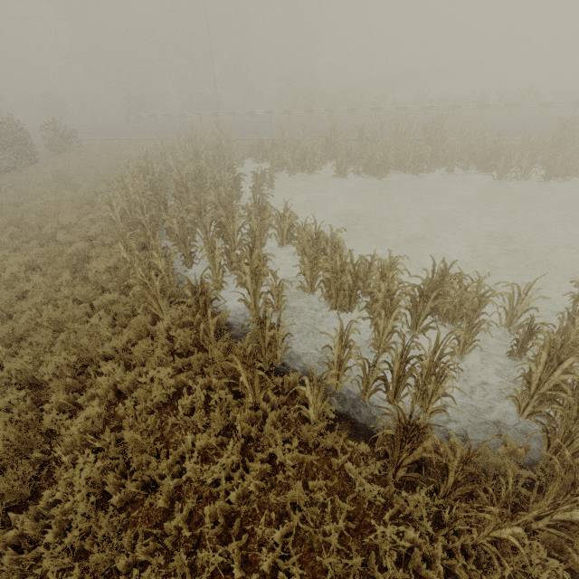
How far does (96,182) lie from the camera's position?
15148 millimetres

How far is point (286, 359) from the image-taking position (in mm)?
6352

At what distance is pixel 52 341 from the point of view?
22.3 ft

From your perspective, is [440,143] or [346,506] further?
[440,143]

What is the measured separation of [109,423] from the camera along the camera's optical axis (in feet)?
17.6

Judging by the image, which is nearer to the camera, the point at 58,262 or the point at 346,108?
the point at 58,262

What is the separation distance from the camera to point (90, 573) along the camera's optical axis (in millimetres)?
3561

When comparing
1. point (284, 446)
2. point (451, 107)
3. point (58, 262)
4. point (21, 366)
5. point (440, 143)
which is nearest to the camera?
point (284, 446)

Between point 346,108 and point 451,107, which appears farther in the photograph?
point 346,108

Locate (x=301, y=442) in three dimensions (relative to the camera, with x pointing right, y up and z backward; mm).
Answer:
(205, -2578, -4867)

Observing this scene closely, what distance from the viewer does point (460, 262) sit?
952cm

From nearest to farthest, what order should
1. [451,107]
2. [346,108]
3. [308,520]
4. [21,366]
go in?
[308,520]
[21,366]
[451,107]
[346,108]

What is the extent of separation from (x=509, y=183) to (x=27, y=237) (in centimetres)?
2144

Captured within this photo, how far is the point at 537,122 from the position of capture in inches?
757

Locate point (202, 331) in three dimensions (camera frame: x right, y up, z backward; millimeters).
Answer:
(-1599, -770, -5301)

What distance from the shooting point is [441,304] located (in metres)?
6.66

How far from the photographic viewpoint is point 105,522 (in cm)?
420

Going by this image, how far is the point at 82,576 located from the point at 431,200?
15489 millimetres

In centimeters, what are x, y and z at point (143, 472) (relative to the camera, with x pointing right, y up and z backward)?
(-228, -285, -451)

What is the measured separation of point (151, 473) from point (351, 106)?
33.9 meters
